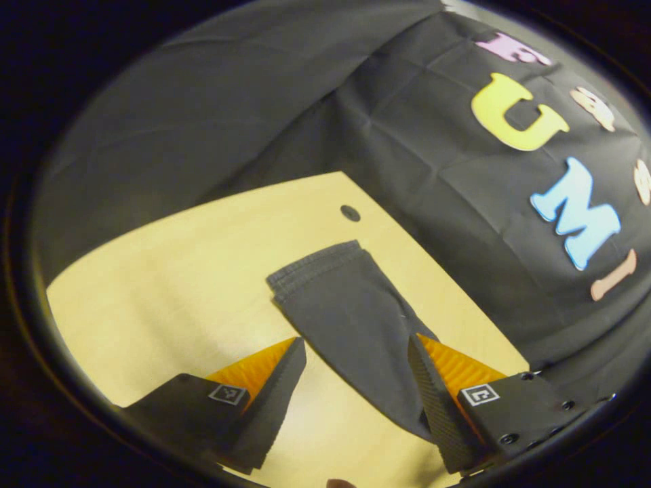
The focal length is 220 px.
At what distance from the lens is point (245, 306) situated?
0.30m

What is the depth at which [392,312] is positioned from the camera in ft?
1.36

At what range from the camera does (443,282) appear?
612mm

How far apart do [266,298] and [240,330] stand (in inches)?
2.94

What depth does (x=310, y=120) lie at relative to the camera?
3.381 feet

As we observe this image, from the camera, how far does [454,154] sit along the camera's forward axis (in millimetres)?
657

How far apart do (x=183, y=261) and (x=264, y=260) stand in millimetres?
144

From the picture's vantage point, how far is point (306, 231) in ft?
1.55

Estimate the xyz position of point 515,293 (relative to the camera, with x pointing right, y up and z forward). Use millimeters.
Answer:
(763, -234, 612)

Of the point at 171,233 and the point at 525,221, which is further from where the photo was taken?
the point at 525,221

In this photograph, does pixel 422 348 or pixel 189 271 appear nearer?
pixel 422 348

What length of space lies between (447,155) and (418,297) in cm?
61.9

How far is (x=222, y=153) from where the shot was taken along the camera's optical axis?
891 mm

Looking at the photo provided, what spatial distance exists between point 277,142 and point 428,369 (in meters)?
1.32

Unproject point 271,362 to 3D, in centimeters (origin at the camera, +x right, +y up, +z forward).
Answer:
(-3.4, -7.7, 10.6)

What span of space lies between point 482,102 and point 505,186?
16.03 inches

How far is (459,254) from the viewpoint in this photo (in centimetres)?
74.3

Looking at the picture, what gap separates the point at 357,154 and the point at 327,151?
18.4 centimetres

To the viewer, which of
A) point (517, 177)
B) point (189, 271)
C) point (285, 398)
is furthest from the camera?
point (517, 177)

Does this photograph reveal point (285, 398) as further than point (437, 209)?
No

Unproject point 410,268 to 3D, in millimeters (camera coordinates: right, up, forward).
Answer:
(237, -79, 569)

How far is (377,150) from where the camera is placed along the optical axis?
856mm

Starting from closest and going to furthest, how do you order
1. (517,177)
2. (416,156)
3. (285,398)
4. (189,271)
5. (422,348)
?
(285,398) → (422,348) → (189,271) → (517,177) → (416,156)
